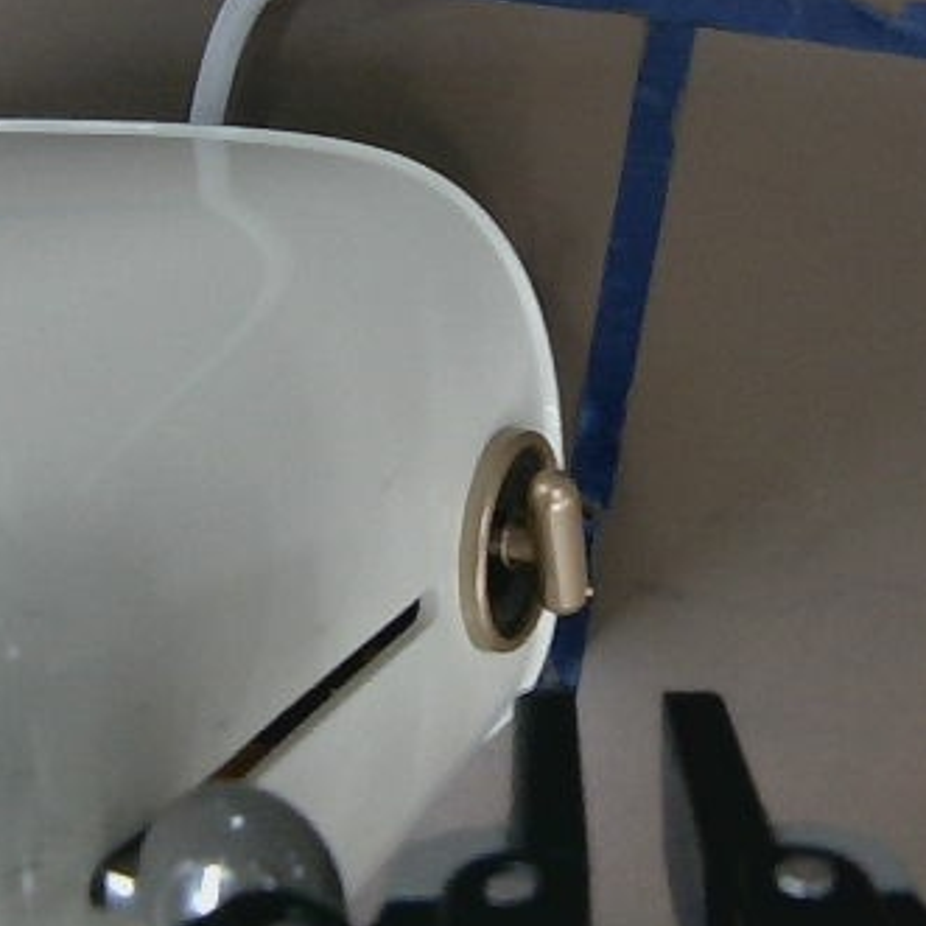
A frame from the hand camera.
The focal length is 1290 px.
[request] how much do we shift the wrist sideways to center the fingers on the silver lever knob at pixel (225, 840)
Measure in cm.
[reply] 4 cm to the left
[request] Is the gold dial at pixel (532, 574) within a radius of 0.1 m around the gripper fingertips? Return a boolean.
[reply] true
